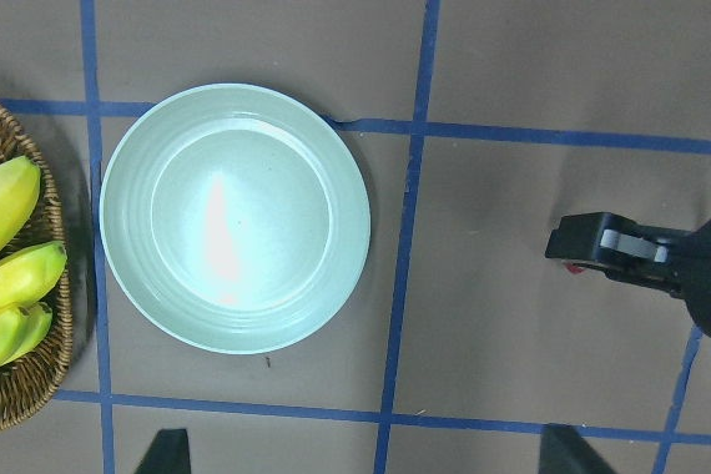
fingertip-to-pale mint plate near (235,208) distance: 309 mm
